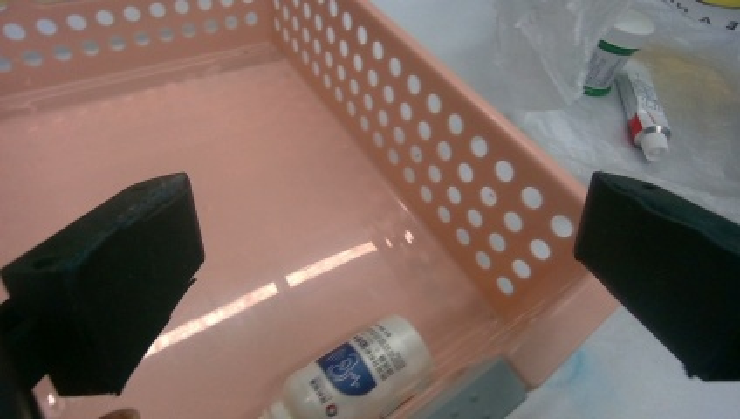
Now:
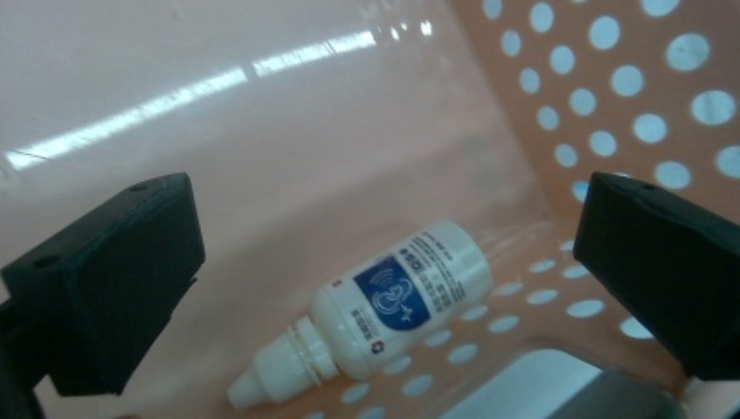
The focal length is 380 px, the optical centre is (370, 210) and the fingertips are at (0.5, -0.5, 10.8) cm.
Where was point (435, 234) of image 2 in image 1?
[383, 324]
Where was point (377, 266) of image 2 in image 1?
[334, 349]
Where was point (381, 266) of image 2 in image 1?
[336, 348]
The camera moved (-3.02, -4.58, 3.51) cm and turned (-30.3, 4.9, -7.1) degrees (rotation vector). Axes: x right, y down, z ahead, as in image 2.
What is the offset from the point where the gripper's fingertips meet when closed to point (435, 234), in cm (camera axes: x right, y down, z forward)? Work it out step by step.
Match in image 1: (383, 324)
Lens distortion: small
With the camera's turn undone = (383, 324) rotated by (30.3, -4.9, 7.1) degrees = (348, 117)
Shift in y = 117 - 234 = -117 px
Pixels from centre = 117 - 210 = -93 px
Depth = (focal length * move down - pixels from centre * move ahead) / shift = (380 * (-4.58) - (-93) * 3.51) / (-117) = (-1740.4 - (-326.43)) / (-117) = -1413.97 / (-117) = 12.1 cm
Right of the camera = (x - centre x) * depth / focal length = (435 - 370) * 12.1 / 380 = 2.1 cm
Down from the camera = (y - centre y) * depth / focal length = (234 - 210) * 12.1 / 380 = 0.8 cm
From the fingertips = (right, down, depth) - fingertips = (2.1, 0.8, 12.1) - (0.5, -0.5, 10.8) = (1.6, 1.3, 1.3) cm
Is that point where the fingertips would close? maybe
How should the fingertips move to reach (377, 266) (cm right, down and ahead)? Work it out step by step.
Match in image 1: (334, 349)
Lens distortion: small
With the camera's turn undone = (334, 349) rotated by (30.3, -4.9, 7.1) degrees = (298, 135)
Shift in y = 135 - 266 = -131 px
Pixels from centre = 135 - 210 = -75 px
Depth = (focal length * move down - pixels from centre * move ahead) / shift = (380 * (-4.58) - (-75) * 3.51) / (-131) = (-1740.4 - (-263.25)) / (-131) = -1477.15 / (-131) = 11.3 cm
Right of the camera = (x - centre x) * depth / focal length = (377 - 370) * 11.3 / 380 = 0.2 cm
Down from the camera = (y - centre y) * depth / focal length = (266 - 210) * 11.3 / 380 = 1.7 cm
From the fingertips = (right, down, depth) - fingertips = (0.2, 1.7, 11.3) - (0.5, -0.5, 10.8) = (-0.3, 2.2, 0.5) cm
Is that point where the fingertips would close? no
